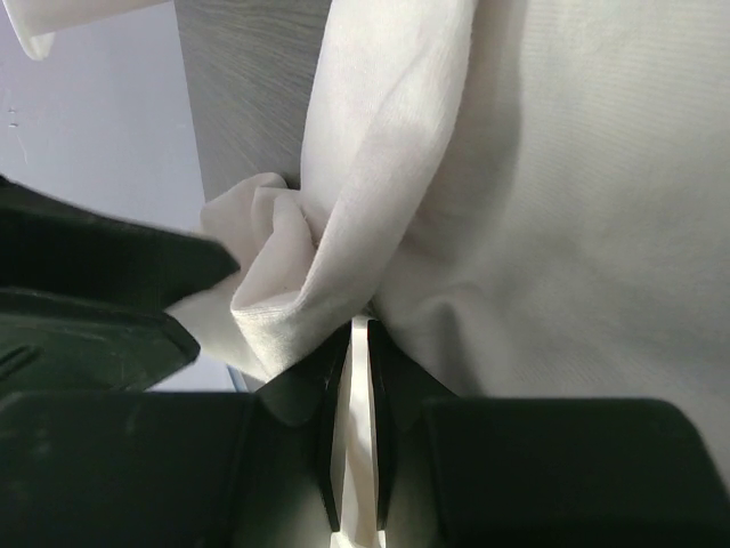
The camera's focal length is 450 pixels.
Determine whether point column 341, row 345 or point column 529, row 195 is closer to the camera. Point column 529, row 195.
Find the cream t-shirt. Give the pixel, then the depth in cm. column 548, row 206, 7.4 cm
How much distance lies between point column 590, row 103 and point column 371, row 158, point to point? 4.1 cm.
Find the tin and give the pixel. Not visible.
